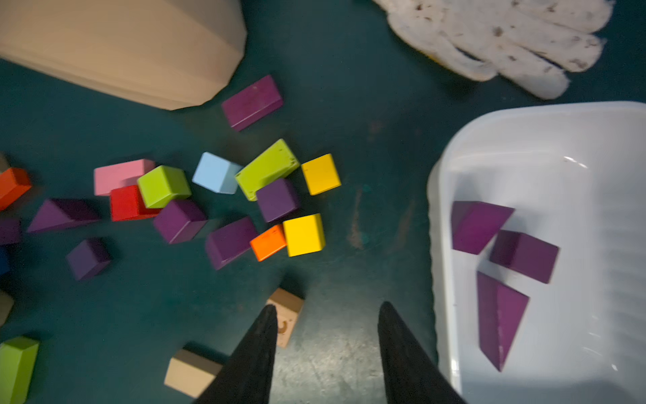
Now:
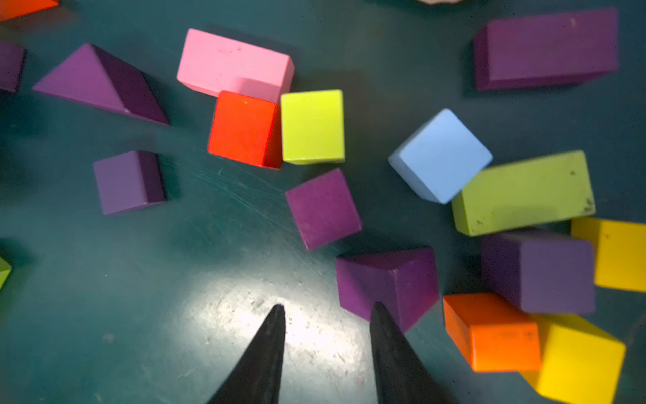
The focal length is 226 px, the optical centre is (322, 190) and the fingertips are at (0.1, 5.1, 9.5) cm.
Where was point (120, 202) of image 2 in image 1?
[84, 269]
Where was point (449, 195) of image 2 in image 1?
[232, 187]
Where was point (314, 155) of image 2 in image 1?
[158, 198]
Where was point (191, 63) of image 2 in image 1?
[99, 184]
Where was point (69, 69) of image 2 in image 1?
[41, 215]
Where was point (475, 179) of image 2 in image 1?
[242, 174]
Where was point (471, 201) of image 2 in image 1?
[245, 184]
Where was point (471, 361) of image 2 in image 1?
[257, 257]
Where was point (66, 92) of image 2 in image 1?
[41, 226]
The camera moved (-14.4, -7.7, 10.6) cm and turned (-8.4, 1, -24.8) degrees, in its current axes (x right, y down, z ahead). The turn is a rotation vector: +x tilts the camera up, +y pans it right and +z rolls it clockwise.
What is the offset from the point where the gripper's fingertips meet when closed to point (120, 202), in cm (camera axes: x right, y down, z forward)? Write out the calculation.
In image 1: (84, 269)
Lens distortion: small, but non-square pixels can throw off triangulation
Depth by eye: about 13.1 cm
Right of the camera = (x - centre x) * depth / focal length = (120 - 322) * 13.1 / 226 = -11.7 cm
Down from the camera = (y - centre y) * depth / focal length = (202 - 190) * 13.1 / 226 = 0.7 cm
Offset = (right, down, depth) - fingertips = (-11.7, 0.7, 13.1) - (0.1, 5.1, 9.5) = (-11.8, -4.4, 3.6) cm
Would closing now pinch that exact spot? no
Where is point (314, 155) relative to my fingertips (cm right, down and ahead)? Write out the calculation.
In image 1: (158, 198)
Lens distortion: small
Corrected for the turn = (158, 198) rotated by (8.4, -1, 24.8) degrees = (167, 92)
Disparity in x = 167 - 314 = -147 px
Pixels from centre = 167 - 322 = -155 px
Depth = (focal length * move right - pixels from centre * move ahead) / disparity = (226 * (-14.4) - (-155) * 10.6) / (-147) = (-3254.4 - (-1643)) / (-147) = -1611.4 / (-147) = 11.0 cm
Right of the camera = (x - centre x) * depth / focal length = (314 - 322) * 11.0 / 226 = -0.4 cm
Down from the camera = (y - centre y) * depth / focal length = (155 - 190) * 11.0 / 226 = -1.7 cm
Offset = (right, down, depth) - fingertips = (-0.4, -1.7, 11.0) - (0.1, 5.1, 9.5) = (-0.5, -6.8, 1.5) cm
Would closing now pinch that exact spot? no
